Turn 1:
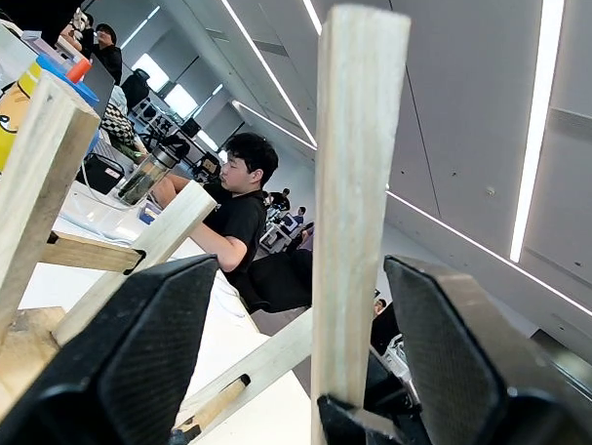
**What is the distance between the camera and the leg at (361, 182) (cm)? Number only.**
8.6

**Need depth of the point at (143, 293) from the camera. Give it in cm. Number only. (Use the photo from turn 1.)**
6.5

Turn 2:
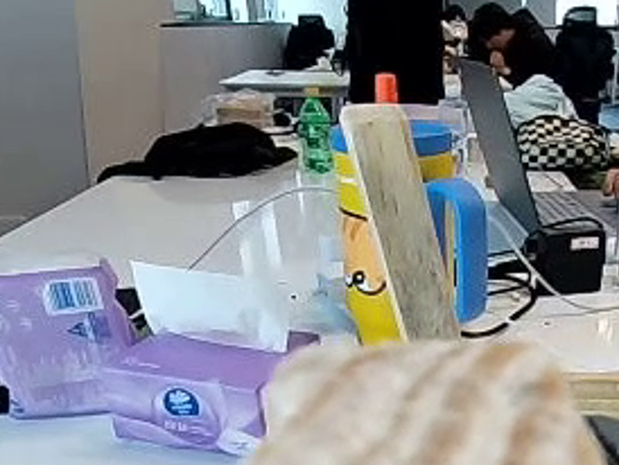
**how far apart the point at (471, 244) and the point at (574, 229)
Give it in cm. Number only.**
34.2

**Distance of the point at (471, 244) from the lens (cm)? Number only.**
43.9

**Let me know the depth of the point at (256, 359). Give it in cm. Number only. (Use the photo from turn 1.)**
27.1

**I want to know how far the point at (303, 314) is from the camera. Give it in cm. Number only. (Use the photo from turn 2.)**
71.4

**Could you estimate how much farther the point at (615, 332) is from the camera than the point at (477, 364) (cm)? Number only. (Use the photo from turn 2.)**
52.4

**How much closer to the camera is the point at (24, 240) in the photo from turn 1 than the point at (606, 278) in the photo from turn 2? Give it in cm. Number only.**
54.7

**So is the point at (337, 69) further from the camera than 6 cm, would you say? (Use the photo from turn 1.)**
yes

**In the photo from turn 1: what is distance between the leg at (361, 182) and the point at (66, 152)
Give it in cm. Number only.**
18.5

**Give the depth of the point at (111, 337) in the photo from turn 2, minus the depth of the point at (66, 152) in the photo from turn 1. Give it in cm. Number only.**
36.8

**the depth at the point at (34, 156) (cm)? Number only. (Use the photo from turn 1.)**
18.1

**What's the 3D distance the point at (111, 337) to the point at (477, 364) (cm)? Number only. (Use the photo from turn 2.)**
50.3

